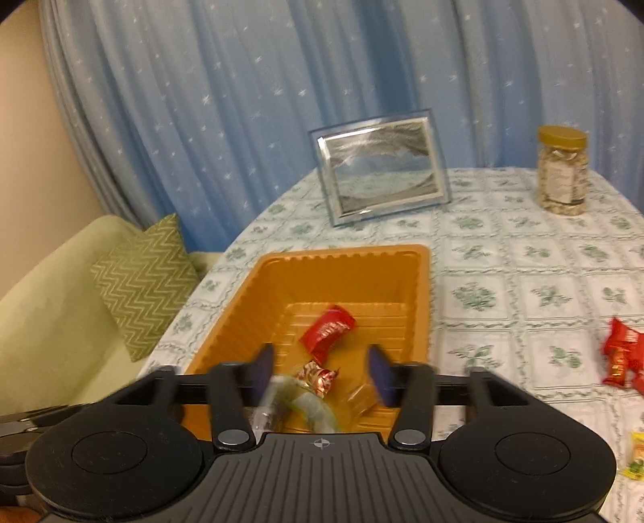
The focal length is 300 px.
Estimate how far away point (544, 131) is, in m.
0.345
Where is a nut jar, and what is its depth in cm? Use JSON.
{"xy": [562, 167], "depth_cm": 33.8}
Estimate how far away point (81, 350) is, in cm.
83.4
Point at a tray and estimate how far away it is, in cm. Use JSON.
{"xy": [381, 285], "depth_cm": 34.1}
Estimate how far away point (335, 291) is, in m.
0.367
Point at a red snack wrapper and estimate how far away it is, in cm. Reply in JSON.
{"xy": [318, 338], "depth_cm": 29.6}
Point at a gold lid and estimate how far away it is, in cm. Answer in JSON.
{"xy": [558, 136], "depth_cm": 32.1}
